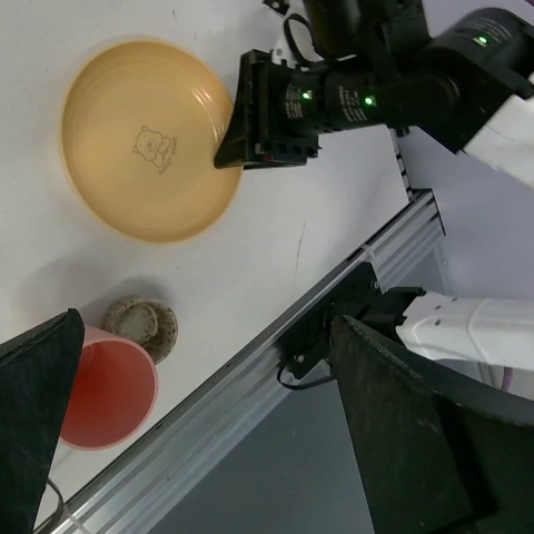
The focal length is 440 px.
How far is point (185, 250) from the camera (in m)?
0.491
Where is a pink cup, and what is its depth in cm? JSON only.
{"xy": [115, 392], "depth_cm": 38.2}
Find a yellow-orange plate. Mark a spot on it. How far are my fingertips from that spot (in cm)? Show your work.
Where the fingertips would meet: pixel (205, 321), depth ≈ 14.9 cm
Yellow-orange plate: pixel (147, 110), depth ≈ 44.9 cm
Ahead = object depth - fingertip depth = 44.9 - 14.9 = 30.0 cm
Right of the fingertips ≈ -7.2 cm
Down from the fingertips ≈ -18.2 cm
Distance = √(ahead² + right² + down²) = √(30.0² + (-7.2)² + (-18.2)²) = 35.8 cm
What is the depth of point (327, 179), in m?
0.596
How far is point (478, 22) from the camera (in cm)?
27.4
